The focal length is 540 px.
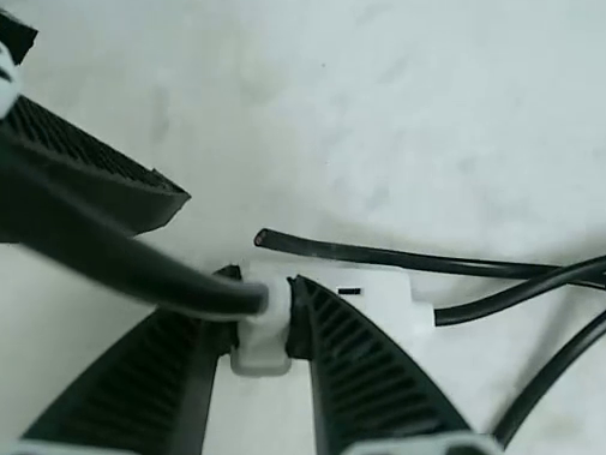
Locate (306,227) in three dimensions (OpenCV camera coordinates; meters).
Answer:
(0.001, 0.000, 0.176)

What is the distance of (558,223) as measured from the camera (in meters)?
0.181

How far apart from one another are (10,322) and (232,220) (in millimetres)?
74

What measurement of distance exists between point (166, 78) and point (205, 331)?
111mm

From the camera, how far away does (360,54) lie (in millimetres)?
196

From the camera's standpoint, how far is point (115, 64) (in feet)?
0.623

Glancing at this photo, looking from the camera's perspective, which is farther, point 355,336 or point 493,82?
point 493,82

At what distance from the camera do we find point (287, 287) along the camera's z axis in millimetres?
129

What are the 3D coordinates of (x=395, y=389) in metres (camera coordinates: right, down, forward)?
(0.016, 0.028, 0.093)

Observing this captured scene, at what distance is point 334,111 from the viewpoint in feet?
0.619

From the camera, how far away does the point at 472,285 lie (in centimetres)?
17.3

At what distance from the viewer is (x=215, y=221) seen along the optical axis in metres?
0.175

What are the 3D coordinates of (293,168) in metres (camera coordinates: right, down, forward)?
(-0.003, -0.020, 0.182)

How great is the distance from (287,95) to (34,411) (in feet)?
0.419

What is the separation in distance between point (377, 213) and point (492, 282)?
0.042 m

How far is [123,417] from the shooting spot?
8.5 centimetres

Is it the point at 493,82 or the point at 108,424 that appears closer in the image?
the point at 108,424

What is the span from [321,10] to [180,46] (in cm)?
5.3

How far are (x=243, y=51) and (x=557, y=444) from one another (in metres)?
0.162

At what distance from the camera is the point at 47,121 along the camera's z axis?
0.104 m

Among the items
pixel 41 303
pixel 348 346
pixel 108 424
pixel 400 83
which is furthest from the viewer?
pixel 400 83

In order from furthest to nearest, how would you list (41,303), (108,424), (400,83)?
(400,83), (41,303), (108,424)

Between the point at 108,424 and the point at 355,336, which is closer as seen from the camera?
the point at 108,424
